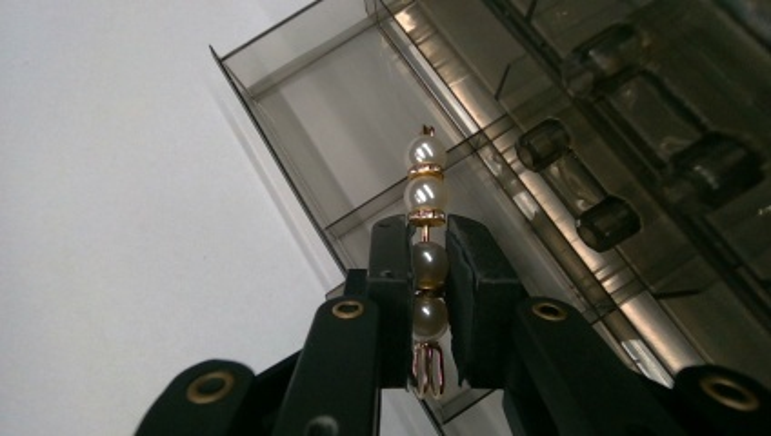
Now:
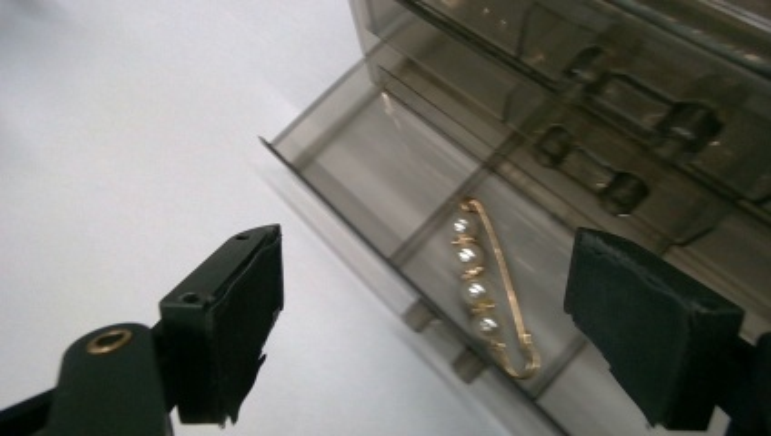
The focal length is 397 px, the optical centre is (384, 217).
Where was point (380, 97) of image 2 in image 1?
[373, 34]
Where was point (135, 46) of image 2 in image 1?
out of view
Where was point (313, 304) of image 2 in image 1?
[237, 253]
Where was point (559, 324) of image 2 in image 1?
hidden
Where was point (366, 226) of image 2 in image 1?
[317, 180]
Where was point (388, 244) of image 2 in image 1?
[335, 209]
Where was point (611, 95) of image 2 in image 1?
[630, 99]
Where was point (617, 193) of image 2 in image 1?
[600, 220]
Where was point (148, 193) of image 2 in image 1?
[80, 81]
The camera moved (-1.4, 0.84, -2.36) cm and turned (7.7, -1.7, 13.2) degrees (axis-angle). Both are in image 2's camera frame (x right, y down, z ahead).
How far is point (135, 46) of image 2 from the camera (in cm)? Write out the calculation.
Match in image 1: out of view, so can't triangulate
Estimated depth ≈ 25.5 cm
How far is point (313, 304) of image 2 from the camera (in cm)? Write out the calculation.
Match in image 1: (237, 253)
Lens distortion: small
With the camera's turn undone = (237, 253) rotated by (-7.7, 1.7, -13.2) degrees = (265, 339)
Disparity in x = 265 - 313 = -48 px
Pixels from centre = 265 - 384 = -119 px
Depth = (focal length · move right - pixels from centre · move ahead) / disparity = (397 · (-1.4) - (-119) · (-2.36)) / (-48) = (-555.8 - 280.84) / (-48) = -836.64 / (-48) = 17.4 cm
